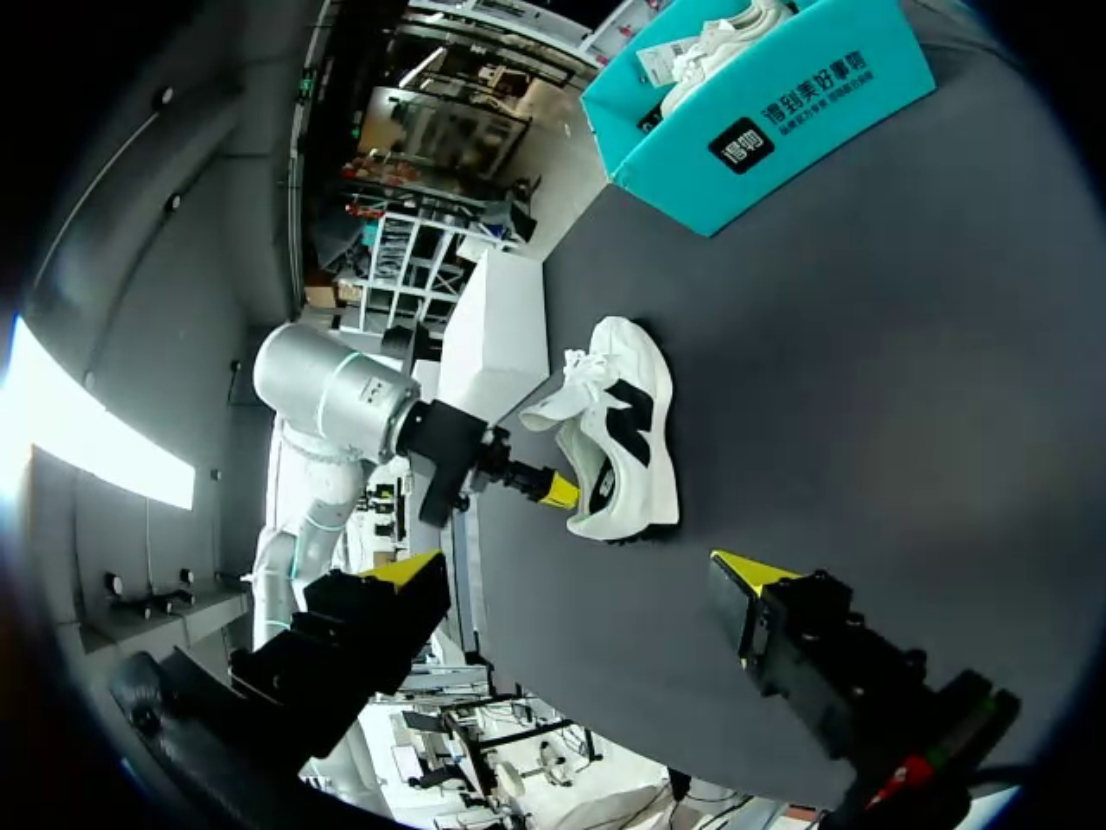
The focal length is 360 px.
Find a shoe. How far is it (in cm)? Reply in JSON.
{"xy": [612, 402], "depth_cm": 40.7}
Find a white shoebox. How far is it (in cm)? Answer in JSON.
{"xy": [493, 350], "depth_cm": 64.5}
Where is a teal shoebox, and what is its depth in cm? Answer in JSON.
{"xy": [728, 159], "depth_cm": 27.3}
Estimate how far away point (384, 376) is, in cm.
31.8
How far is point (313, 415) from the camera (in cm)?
29.2
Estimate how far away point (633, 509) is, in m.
0.381
